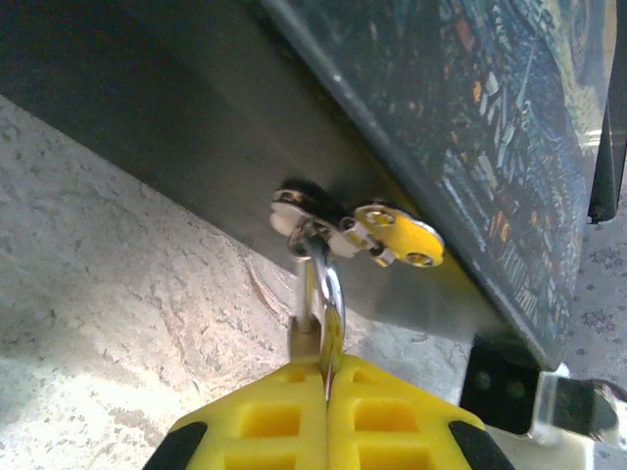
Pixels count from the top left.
How far back from the lens is point (308, 400)? Answer in inches. 2.7 in
How far back from the lens is point (229, 306)? Answer in inches. 5.4 in
How far back from the lens is point (260, 409)? Answer in inches. 2.8 in
